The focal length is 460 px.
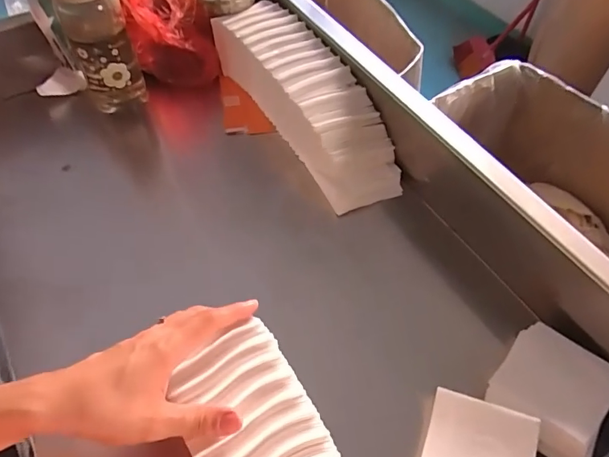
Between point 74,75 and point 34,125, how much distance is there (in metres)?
0.098

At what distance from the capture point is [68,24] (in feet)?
2.082

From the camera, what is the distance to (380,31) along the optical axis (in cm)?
140.3

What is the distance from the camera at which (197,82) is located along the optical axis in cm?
70.8

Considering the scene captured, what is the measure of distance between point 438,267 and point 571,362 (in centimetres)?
19.6

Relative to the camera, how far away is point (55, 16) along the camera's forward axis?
1.954 ft

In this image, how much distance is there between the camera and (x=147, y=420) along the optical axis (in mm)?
317

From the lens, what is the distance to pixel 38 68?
2.237 feet

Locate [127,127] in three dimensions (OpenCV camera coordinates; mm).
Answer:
(-276, -158, 711)

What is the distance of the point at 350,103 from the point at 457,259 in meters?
0.243

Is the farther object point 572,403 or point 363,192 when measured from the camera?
point 363,192

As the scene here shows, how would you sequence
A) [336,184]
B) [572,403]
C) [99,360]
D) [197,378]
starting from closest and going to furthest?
[99,360], [197,378], [572,403], [336,184]

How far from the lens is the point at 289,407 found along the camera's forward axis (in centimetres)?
35.8

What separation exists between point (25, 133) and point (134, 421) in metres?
0.559

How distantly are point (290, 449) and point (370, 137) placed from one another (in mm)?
382

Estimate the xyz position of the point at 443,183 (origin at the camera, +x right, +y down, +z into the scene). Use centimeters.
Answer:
(17.5, -5.7, 57.5)

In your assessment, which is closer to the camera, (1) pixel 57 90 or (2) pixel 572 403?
(2) pixel 572 403

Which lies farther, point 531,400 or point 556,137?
point 556,137

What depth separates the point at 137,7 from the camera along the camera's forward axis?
640 mm

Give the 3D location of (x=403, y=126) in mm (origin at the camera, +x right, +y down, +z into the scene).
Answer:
(123, -127, 568)

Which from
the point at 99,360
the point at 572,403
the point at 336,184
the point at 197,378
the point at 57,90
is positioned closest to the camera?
the point at 99,360

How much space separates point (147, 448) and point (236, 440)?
215 millimetres

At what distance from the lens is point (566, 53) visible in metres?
1.743
